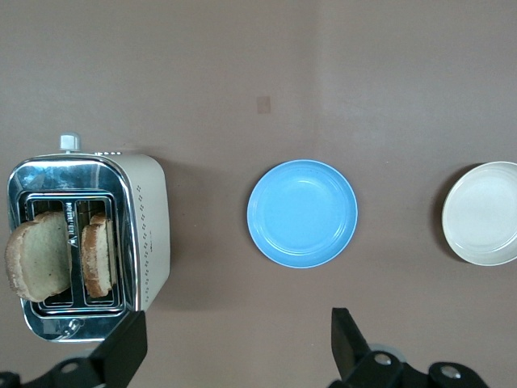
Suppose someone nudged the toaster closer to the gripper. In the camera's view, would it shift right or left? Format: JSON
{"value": "right"}
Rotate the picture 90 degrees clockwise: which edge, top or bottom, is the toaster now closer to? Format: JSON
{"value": "top"}
